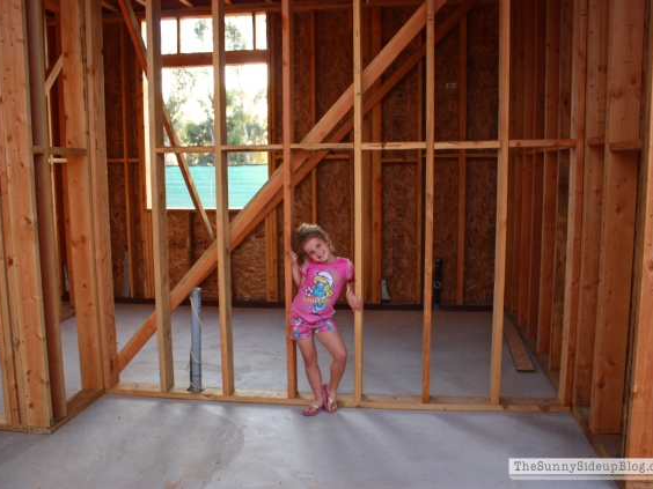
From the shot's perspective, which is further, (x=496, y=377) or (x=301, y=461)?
(x=496, y=377)

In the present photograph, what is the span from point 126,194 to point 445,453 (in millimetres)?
5843

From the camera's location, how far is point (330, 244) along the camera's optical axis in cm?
413

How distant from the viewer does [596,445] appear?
357cm

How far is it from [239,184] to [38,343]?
15.2 ft

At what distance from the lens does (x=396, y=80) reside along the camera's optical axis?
7122 mm

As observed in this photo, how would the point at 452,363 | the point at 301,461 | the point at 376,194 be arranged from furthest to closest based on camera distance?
1. the point at 376,194
2. the point at 452,363
3. the point at 301,461

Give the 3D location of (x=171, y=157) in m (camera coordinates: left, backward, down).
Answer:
(2.41, -8.68, -1.36)

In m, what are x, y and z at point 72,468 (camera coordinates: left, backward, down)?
(1.56, -3.40, 1.38)

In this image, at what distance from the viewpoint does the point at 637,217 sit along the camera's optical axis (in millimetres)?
3215

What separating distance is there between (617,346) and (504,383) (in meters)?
1.38

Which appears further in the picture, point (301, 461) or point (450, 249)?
point (450, 249)

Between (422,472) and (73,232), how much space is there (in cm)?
307

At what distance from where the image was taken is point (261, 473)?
11.0 ft

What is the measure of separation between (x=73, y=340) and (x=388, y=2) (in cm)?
548

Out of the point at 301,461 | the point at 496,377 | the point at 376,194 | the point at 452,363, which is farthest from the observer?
the point at 376,194

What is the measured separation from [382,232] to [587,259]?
3.70m

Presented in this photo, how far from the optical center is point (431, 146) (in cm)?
405

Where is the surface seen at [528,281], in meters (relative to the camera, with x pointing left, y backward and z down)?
(-2.19, -6.11, 0.40)

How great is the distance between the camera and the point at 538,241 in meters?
5.71

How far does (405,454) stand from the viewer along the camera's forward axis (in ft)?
11.7

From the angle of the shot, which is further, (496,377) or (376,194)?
(376,194)

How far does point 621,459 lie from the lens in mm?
3308
